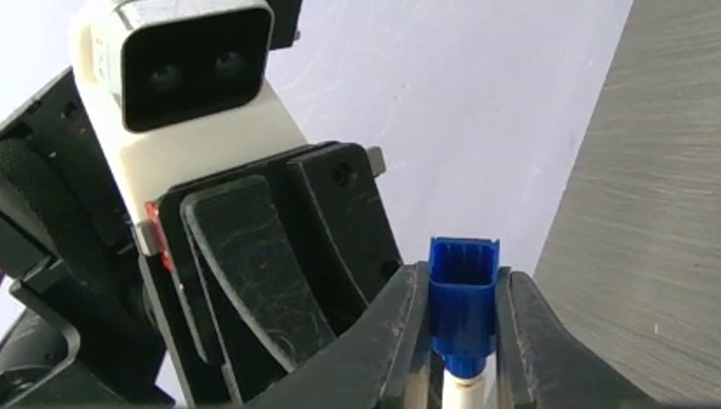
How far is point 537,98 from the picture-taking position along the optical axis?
0.756m

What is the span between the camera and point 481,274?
0.468 ft

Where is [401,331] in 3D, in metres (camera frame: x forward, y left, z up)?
(0.108, -0.006, -0.018)

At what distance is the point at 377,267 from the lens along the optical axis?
22.1cm

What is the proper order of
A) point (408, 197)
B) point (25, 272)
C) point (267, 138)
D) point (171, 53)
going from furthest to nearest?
point (408, 197) > point (25, 272) > point (267, 138) > point (171, 53)

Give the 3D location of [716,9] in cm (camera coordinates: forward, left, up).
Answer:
(55.2, -27.8, 15.3)

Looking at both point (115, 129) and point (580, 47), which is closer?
point (115, 129)

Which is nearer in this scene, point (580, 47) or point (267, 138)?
point (267, 138)

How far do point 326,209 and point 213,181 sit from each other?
0.034 meters

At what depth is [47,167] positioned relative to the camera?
0.274 meters

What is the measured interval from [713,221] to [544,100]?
31.5 centimetres

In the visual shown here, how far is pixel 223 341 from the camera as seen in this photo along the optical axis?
211 millimetres

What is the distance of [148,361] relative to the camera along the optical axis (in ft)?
1.050

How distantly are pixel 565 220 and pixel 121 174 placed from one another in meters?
0.522

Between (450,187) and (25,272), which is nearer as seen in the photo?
(25,272)

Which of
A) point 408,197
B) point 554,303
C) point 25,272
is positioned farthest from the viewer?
point 408,197

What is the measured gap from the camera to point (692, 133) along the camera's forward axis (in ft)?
1.728

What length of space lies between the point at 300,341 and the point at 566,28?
0.638 meters

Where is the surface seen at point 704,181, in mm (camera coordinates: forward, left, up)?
(491, -237, 16)

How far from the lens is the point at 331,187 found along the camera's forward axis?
0.736ft

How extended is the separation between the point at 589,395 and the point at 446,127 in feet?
2.200

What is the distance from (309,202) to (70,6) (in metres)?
0.539

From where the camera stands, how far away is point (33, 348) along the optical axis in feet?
1.035
